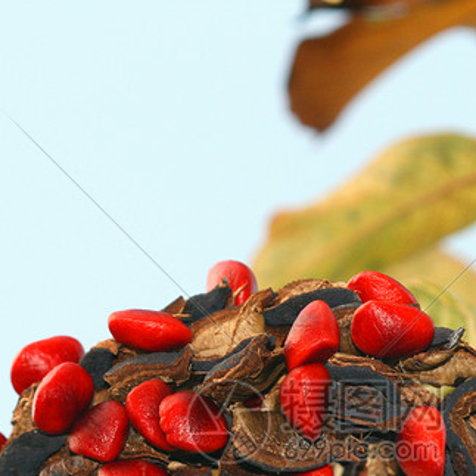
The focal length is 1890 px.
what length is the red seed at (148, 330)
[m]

0.011 metres.

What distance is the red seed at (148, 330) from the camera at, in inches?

Maybe 9.9 inches.

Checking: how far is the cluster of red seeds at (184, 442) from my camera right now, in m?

I'd estimate 0.248 metres.

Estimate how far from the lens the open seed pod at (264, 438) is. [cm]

It's about 24.9 centimetres away.

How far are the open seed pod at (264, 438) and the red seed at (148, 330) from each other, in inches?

That's roughly 0.9 inches.

